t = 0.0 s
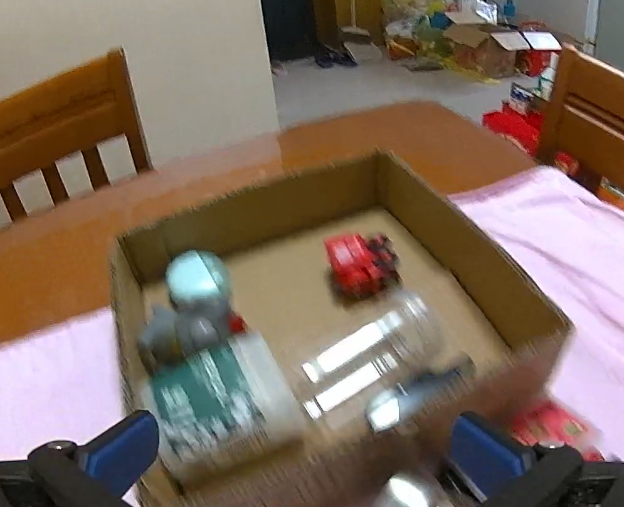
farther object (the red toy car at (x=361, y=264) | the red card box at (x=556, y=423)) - The red toy car
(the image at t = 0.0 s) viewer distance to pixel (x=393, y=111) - 27 in
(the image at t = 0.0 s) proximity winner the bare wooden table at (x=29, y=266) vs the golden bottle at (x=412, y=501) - The golden bottle
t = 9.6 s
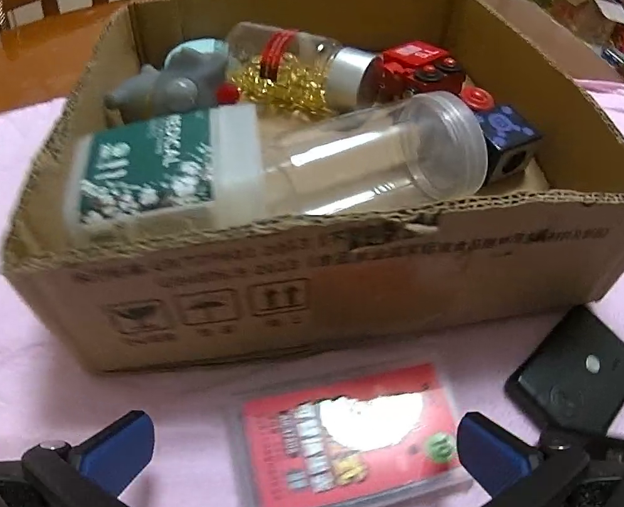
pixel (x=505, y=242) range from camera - 6 in
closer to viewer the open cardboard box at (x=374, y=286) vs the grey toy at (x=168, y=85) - The open cardboard box
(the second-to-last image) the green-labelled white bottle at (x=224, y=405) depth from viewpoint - 10 in
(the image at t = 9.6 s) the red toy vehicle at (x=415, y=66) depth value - 11 in
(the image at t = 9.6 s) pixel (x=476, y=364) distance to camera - 7 in
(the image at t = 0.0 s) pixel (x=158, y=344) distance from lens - 12 in
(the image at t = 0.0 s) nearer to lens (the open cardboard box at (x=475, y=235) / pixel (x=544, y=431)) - Pixel (x=544, y=431)
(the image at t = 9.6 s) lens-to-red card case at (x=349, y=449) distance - 6 in
